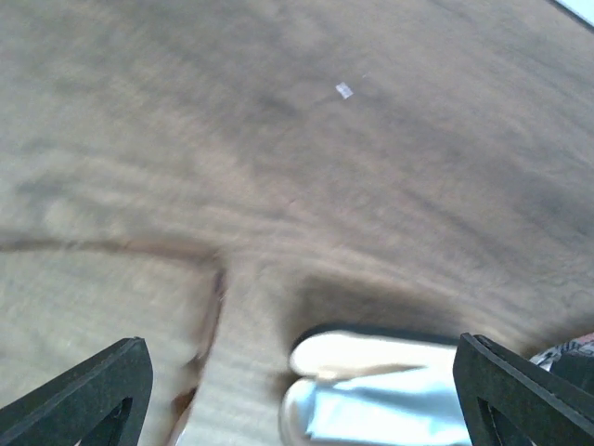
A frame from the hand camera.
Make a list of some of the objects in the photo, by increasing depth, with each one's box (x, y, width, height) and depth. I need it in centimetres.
- white slipper: [279, 324, 179, 122], 25.7 cm
- light blue cloth: [304, 368, 167, 78], 27.6 cm
- small white paper scrap: [336, 82, 17, 17], 32.0 cm

